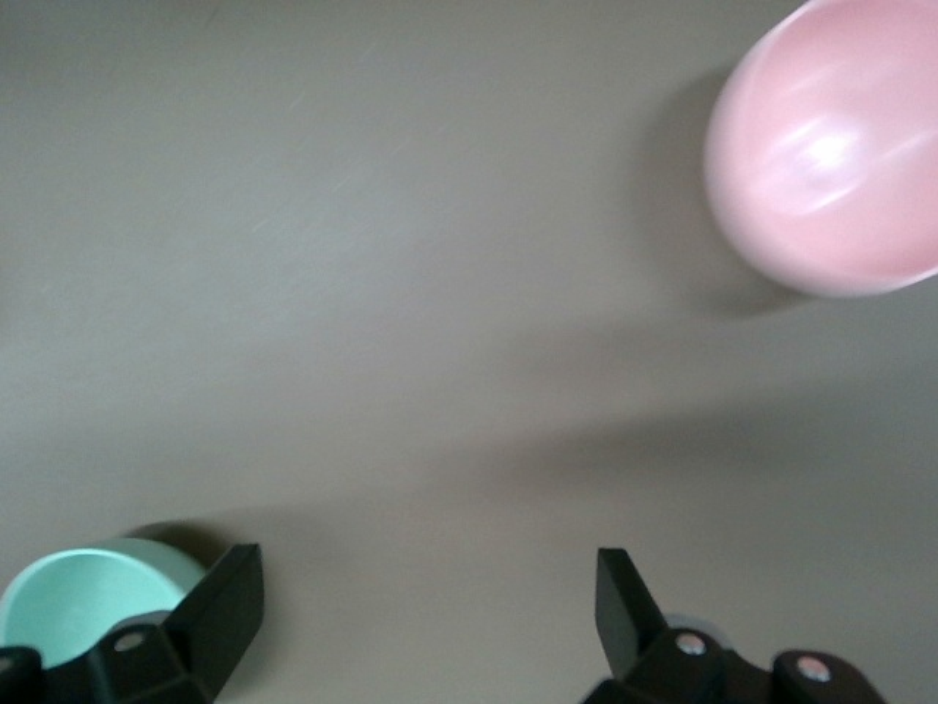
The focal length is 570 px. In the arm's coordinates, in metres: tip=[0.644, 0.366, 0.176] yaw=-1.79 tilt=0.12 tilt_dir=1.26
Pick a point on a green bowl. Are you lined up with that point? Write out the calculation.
Green bowl: at (74, 594)
Spot straight below the gripper: (489, 421)
Offset right in the image: about -0.268 m
Offset up in the image: about -0.113 m
Image right, in the arm's axes = (cos(yaw), sin(yaw)) = (cos(-1.79), sin(-1.79)) = (-0.217, -0.976)
Image up, in the arm's axes = (-sin(yaw), cos(yaw)) = (0.976, -0.217)
Move = offset right * image right + offset up * image up = -0.268 * (-0.217, -0.976) + (-0.113) * (0.976, -0.217) = (-0.052, 0.286) m
New position = tip + move = (0.644, 0.366) + (-0.052, 0.286) = (0.592, 0.652) m
Length of the move = sqrt((-0.052)^2 + 0.286^2) = 0.291 m
Lined up (within 0.02 m)? 0.291 >= 0.02, so no
